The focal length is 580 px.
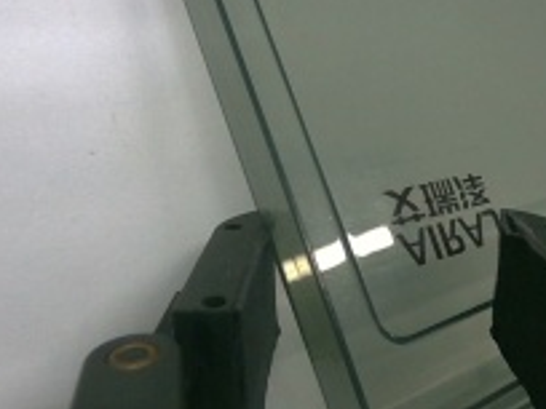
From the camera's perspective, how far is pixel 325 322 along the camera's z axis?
96mm

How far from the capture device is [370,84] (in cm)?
11.6

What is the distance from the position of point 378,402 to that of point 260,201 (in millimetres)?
39

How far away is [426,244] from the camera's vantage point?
4.34 inches

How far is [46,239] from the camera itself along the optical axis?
99mm

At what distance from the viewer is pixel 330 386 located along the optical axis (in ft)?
0.315

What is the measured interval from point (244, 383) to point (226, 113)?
5.4 cm

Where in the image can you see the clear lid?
(496, 68)

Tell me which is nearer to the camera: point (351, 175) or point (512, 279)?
point (512, 279)

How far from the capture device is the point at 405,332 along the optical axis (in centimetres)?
10.1

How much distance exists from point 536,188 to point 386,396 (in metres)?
0.071

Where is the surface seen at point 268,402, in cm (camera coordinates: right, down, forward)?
(0.0, 3.6, 10.6)

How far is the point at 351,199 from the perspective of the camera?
104 mm

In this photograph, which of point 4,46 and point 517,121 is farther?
point 517,121

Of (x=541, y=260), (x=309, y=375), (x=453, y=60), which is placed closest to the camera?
(x=541, y=260)

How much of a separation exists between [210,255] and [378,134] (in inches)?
1.86

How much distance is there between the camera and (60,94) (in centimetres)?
10.5

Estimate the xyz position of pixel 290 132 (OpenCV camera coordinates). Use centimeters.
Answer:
(0.3, -1.2, 10.0)
